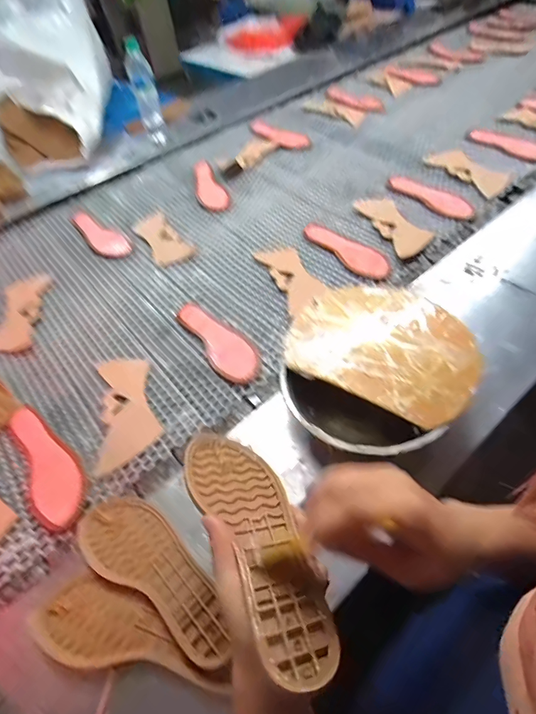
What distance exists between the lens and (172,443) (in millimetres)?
547

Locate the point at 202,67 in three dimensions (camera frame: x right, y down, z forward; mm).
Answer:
(-282, -1243, 1619)

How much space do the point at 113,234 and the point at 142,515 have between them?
671 mm

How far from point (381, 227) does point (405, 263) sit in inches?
4.84

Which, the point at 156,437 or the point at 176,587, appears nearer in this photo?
the point at 176,587

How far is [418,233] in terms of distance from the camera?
0.773 m

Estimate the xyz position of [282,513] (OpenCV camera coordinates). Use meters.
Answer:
(0.013, 0.141, 0.339)

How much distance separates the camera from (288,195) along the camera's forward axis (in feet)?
3.089

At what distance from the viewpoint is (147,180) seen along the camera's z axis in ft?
3.390

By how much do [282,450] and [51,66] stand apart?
1206 mm

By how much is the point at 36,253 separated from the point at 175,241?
12.91 inches

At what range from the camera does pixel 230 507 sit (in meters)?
0.339

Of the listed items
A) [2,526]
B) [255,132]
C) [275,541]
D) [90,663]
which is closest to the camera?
[275,541]

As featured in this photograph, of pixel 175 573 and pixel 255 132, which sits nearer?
pixel 175 573

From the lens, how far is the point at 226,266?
795 mm

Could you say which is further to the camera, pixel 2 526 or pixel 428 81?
pixel 428 81

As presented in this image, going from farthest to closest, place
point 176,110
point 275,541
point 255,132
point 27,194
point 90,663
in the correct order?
1. point 176,110
2. point 255,132
3. point 27,194
4. point 90,663
5. point 275,541

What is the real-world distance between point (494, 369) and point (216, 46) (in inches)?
75.16

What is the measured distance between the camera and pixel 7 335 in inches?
28.38

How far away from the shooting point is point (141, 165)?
1069 mm

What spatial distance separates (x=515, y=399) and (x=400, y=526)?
37.3 centimetres

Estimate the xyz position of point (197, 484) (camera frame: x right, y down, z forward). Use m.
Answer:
(-0.067, 0.120, 0.356)

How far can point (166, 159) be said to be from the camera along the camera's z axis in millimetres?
1105
